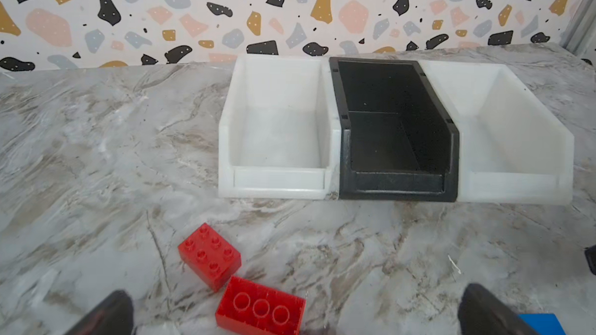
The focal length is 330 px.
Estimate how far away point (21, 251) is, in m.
0.303
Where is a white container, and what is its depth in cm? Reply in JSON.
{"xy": [279, 123], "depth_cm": 45.4}
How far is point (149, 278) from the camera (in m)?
0.291
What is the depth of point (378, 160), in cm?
40.7
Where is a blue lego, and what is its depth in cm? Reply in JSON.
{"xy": [542, 318], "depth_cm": 26.7}
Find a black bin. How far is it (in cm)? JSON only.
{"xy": [397, 127], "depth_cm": 45.8}
